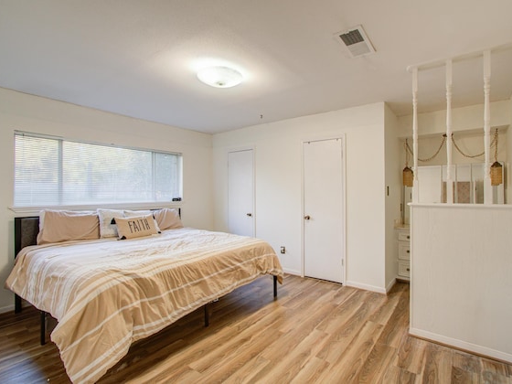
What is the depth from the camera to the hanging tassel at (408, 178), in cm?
402.3
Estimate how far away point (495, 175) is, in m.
3.279
